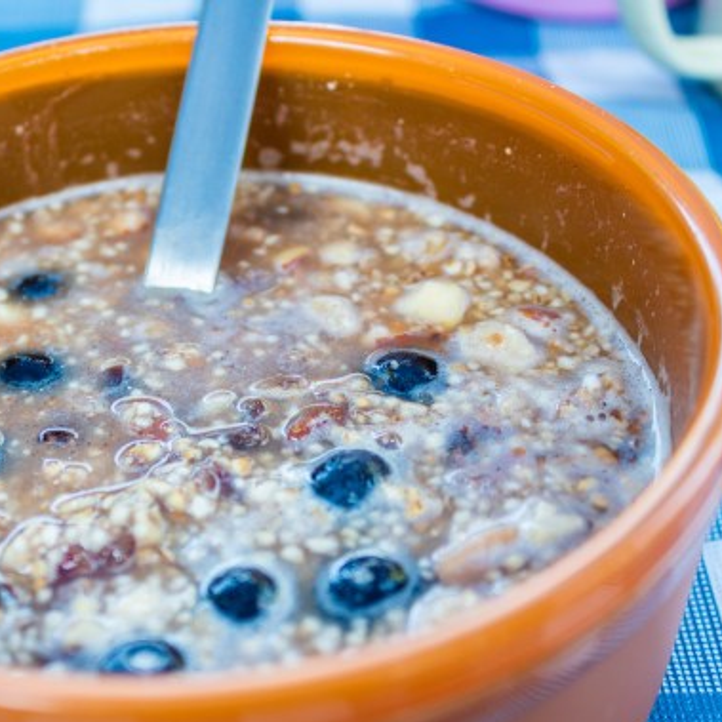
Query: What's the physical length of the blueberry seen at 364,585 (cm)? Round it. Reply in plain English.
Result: In the real world, the longest dimension of the blueberry seen at 364,585 is about 1 centimetre.
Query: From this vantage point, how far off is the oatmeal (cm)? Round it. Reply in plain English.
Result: The oatmeal lies at roughly 28 centimetres from the camera.
